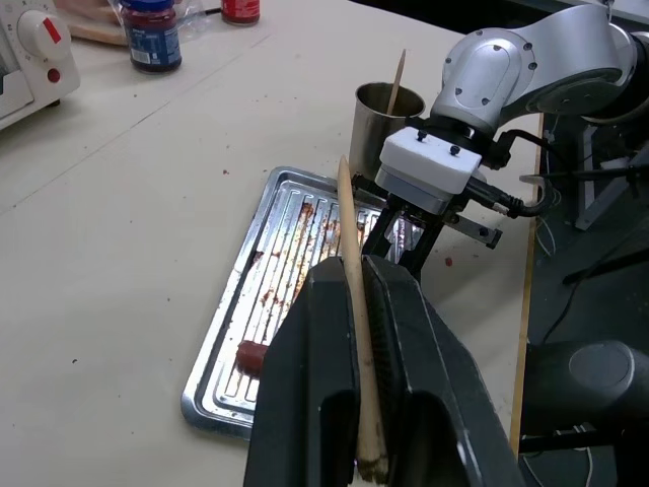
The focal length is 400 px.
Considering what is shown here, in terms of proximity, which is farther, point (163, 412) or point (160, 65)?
point (160, 65)

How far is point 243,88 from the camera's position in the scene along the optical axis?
0.483 metres

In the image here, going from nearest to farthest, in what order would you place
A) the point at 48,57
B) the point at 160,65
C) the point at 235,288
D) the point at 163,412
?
the point at 163,412 < the point at 235,288 < the point at 48,57 < the point at 160,65

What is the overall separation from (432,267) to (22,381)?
0.292 meters

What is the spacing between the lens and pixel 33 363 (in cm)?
24.0

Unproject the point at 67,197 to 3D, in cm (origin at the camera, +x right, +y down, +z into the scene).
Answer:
(-21.1, -4.0, 33.5)

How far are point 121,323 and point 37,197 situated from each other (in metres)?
0.155

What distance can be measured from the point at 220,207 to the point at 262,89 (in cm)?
21.4

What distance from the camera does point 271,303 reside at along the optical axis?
0.283 meters

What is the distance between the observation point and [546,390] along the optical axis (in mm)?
449

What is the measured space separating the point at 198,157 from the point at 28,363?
0.221 metres

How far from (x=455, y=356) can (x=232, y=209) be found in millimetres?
296

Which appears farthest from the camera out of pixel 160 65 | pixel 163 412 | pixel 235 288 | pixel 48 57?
pixel 160 65

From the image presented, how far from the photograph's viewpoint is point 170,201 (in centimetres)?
34.2

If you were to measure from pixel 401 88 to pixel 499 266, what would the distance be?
0.612ft

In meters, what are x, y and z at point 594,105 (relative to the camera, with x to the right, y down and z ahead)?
(0.198, -0.100, 0.283)

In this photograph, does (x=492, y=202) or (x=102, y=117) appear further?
(x=102, y=117)

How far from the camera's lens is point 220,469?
21.1 centimetres

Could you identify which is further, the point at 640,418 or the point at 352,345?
the point at 640,418

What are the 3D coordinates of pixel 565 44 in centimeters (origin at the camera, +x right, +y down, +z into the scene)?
(16.0, -13.0, 25.5)

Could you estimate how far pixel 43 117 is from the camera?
401 mm

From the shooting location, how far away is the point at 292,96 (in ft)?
1.591

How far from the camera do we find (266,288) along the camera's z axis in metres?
0.291
